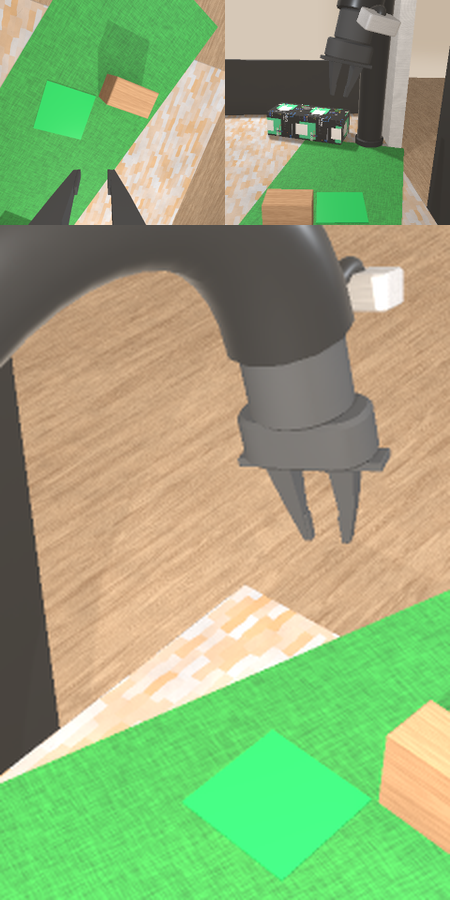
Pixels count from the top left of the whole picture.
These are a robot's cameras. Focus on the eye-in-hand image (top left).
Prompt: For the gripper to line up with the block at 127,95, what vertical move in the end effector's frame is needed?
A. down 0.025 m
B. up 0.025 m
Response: B. up 0.025 m

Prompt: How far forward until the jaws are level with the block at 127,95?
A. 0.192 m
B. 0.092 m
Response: A. 0.192 m

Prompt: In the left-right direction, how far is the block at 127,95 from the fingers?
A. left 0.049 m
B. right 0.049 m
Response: B. right 0.049 m

